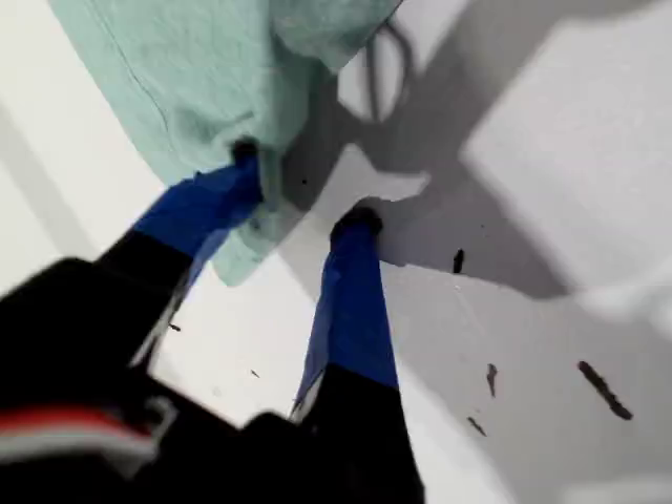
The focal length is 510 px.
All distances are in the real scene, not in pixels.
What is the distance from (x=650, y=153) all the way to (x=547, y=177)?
0.02m

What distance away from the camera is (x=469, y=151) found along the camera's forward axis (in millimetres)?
108

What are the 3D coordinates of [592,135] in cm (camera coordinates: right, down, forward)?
(4.7, -2.1, 9.4)

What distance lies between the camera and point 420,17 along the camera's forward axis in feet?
0.34

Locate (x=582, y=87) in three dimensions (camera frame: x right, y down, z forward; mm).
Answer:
(44, -29, 92)

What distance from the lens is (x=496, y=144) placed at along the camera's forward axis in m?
0.10

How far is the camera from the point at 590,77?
0.298 feet

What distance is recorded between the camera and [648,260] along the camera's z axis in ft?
0.32

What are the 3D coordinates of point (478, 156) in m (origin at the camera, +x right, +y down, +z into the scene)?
(0.030, -0.020, 0.108)

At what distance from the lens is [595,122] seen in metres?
0.09

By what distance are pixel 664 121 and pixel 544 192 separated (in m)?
0.02

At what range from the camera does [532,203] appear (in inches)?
4.14

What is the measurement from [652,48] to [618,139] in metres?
0.01

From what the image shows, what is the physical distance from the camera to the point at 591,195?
0.10 metres

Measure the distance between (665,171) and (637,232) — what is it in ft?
0.04

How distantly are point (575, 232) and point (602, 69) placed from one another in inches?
1.20

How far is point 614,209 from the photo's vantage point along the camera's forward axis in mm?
96
